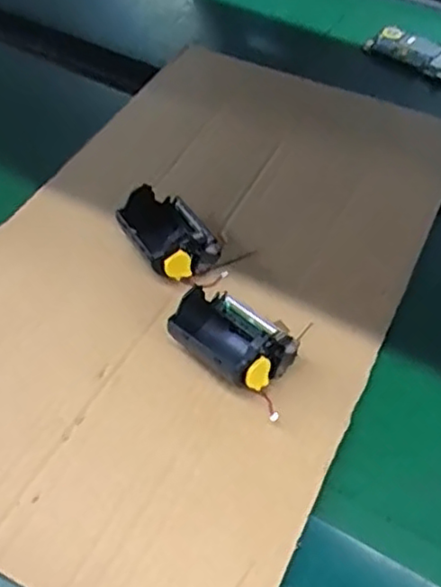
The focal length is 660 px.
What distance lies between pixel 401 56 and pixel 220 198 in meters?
0.30

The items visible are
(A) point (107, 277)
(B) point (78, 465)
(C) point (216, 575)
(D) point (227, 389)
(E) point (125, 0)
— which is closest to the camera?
(C) point (216, 575)

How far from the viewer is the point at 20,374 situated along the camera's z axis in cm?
40.9

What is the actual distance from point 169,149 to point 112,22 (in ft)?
0.97

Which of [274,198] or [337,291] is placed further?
[274,198]

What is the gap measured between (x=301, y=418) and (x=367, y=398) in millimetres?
51

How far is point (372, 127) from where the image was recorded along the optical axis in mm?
570

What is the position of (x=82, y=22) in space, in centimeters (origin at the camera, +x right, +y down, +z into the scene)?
(-16.4, -32.0, 77.6)

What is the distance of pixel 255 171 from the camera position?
21.82 inches

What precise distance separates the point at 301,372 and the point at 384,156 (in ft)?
0.75

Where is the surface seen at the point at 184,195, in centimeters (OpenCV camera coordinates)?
(-2.9, -8.0, 53.7)

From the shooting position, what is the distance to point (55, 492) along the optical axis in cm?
36.3

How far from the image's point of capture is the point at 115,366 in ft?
1.38

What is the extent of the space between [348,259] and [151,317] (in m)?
0.16

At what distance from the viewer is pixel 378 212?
1.715 ft

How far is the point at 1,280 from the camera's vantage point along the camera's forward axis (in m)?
0.46

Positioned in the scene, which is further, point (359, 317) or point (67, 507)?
point (359, 317)

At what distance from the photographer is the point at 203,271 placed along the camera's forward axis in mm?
480

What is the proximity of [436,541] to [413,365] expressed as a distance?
118 millimetres

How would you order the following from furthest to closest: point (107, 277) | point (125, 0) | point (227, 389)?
point (125, 0), point (107, 277), point (227, 389)

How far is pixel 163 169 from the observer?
547 millimetres

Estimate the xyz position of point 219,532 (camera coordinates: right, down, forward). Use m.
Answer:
(-0.001, 0.127, 0.349)

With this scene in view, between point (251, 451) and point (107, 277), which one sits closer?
point (251, 451)
